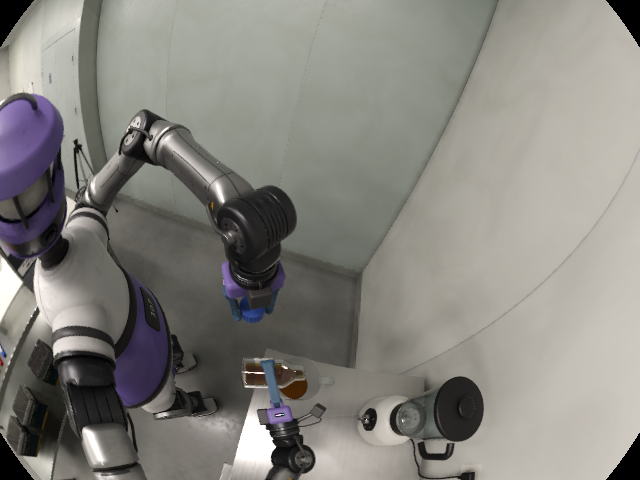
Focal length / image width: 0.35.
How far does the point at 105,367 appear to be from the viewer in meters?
0.194

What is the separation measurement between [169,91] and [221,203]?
5.705 ft

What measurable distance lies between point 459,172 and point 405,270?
619 mm

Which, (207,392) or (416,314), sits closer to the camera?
(416,314)

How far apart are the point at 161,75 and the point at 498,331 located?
2328 millimetres

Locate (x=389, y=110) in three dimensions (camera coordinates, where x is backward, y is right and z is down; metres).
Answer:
(-1.124, 0.407, -0.758)

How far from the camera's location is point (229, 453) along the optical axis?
856mm

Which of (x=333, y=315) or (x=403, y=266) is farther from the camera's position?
(x=333, y=315)

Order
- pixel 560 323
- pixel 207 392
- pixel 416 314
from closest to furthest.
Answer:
1. pixel 560 323
2. pixel 416 314
3. pixel 207 392

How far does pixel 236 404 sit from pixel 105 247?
51.19 inches

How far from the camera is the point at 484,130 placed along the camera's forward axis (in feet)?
2.377

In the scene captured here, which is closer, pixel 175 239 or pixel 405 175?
pixel 405 175

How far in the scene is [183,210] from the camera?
76.37 inches

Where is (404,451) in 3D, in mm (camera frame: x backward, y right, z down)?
(-469, 278, 696)

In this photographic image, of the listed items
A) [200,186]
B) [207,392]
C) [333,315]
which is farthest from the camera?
[333,315]

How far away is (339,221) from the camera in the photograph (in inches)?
68.42

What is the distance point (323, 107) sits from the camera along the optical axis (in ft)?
3.878

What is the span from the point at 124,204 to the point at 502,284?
326.5 centimetres

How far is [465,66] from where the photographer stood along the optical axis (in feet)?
2.686

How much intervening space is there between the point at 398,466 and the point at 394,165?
5.067 ft

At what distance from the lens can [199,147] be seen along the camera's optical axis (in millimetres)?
262

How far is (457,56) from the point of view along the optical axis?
79.4cm

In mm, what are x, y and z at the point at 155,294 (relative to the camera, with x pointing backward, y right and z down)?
(-1447, -1332, 441)
